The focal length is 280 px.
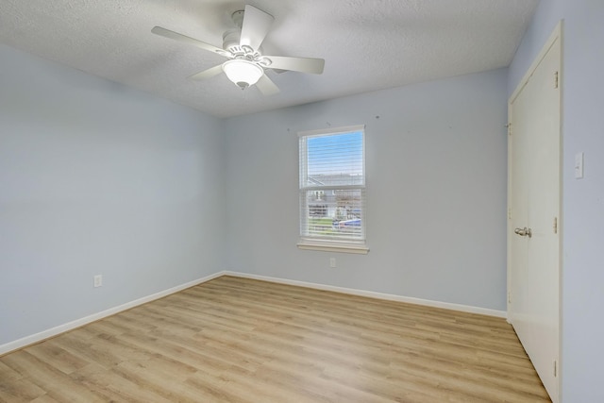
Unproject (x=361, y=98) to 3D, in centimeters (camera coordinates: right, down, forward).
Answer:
(74, -128, 352)

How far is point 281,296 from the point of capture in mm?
3582

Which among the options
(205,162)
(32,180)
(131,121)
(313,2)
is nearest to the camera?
(313,2)

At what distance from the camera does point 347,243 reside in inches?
144

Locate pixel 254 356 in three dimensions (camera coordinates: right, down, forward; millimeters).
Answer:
(-374, 1216, 2229)

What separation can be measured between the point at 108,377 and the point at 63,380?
0.29 m

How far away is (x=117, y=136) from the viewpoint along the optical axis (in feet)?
10.4

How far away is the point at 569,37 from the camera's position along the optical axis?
4.67 feet

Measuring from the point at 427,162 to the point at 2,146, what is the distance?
156 inches

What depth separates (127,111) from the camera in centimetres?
326

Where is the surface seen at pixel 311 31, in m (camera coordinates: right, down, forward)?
(0.08, -1.31, 2.20)

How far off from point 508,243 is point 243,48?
2928mm

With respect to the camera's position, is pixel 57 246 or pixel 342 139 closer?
pixel 57 246

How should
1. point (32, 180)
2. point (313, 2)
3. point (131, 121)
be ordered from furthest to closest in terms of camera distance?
point (131, 121), point (32, 180), point (313, 2)

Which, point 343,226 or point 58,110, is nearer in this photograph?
point 58,110

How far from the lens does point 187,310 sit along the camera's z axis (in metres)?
3.17

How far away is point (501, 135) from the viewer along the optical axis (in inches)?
112

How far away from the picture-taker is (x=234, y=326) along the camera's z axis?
2.78 metres

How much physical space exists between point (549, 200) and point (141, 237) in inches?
151

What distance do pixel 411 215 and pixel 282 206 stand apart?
5.78 ft

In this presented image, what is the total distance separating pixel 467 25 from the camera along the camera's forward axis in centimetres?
213

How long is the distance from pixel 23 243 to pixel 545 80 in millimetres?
4124

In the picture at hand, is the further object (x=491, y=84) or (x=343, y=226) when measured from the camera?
(x=343, y=226)
